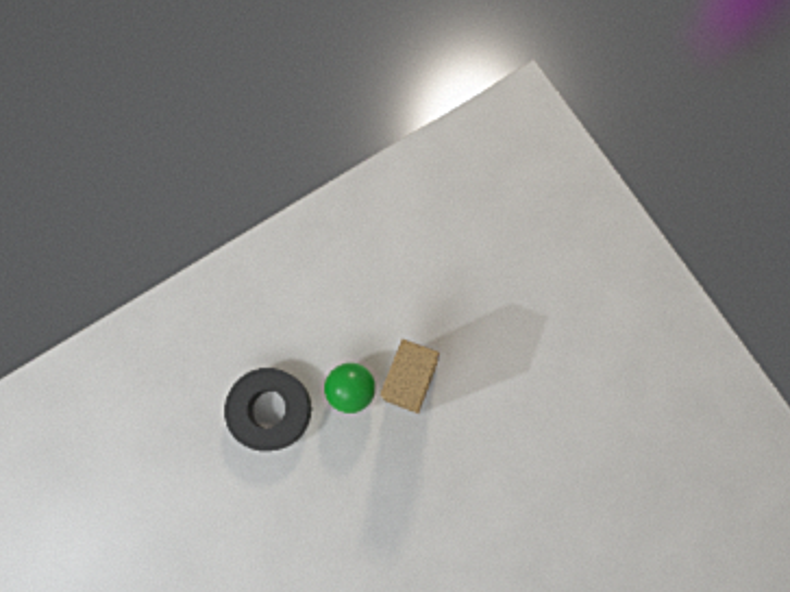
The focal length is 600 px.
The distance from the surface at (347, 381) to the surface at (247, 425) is 9 centimetres.
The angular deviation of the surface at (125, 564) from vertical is 90°.
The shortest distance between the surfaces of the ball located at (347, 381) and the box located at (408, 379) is 1 centimetre.
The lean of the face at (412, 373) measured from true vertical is 90°.
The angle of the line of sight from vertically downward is 14°.
